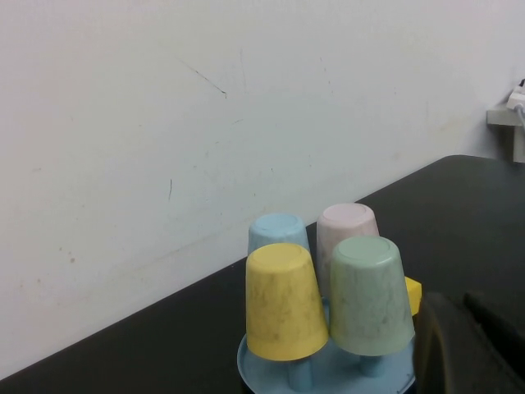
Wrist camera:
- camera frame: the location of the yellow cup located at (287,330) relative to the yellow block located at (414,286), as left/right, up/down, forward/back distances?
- 15.4 cm left, 0.2 cm down, 18.9 cm back
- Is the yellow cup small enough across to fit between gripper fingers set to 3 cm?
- No
